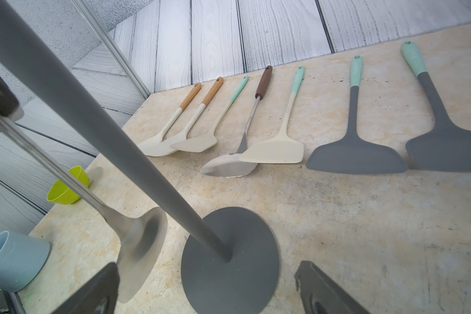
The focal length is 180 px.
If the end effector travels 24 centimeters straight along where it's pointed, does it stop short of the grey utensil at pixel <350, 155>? No.
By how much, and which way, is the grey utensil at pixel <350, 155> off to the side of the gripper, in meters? The sideways correction needed to align the end effector with the grey utensil at pixel <350, 155> is 0.174 meters to the right.
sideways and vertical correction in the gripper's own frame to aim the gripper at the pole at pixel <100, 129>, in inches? In the end effector's frame, pointing the fingers straight at the pole at pixel <100, 129> calls for a shift of 2.6 inches to the left and 2.2 inches up.
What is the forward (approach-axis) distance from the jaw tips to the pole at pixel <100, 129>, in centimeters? The axial distance from the jaws to the pole at pixel <100, 129> is 4.0 centimeters.
